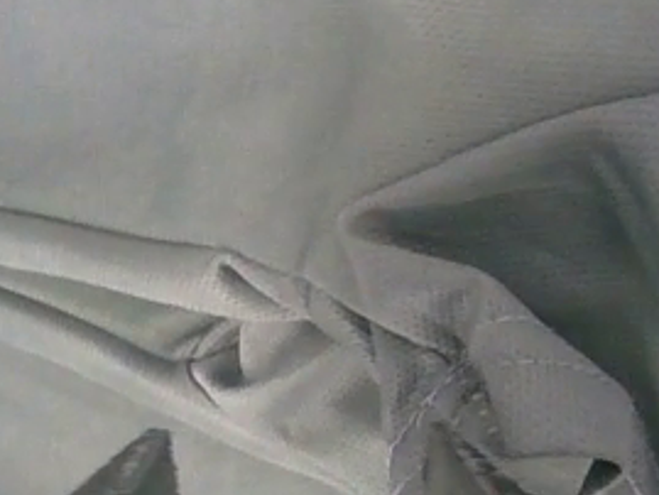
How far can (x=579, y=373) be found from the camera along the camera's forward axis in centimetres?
14.9

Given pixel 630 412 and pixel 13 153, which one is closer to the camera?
pixel 630 412

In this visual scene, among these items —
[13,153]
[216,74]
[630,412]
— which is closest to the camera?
[630,412]

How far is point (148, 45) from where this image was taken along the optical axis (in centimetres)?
19.4

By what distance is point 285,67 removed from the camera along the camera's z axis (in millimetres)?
180

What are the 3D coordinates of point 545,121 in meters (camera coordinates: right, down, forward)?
(0.035, -0.020, 0.158)

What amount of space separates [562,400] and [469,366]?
0.017m

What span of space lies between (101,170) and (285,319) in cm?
5.5

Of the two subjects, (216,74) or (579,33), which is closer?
(579,33)

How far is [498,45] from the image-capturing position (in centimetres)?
15.9

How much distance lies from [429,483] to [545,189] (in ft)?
0.169

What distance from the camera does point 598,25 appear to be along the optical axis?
151 mm

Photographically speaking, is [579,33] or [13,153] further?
[13,153]

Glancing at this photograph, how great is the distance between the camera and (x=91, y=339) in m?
0.217

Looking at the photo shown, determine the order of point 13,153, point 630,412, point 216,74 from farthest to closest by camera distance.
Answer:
point 13,153, point 216,74, point 630,412

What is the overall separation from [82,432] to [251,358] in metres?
0.070

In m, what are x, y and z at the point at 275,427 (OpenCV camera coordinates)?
(-0.011, 0.037, 0.192)

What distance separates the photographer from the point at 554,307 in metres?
0.162

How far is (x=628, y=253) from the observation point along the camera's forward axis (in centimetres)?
15.5

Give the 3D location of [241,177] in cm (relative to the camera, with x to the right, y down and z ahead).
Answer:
(-1.7, -1.3, 19.0)

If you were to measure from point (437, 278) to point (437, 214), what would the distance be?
1.2 centimetres

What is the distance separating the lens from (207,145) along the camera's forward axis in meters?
0.192

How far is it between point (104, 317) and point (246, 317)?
0.152ft
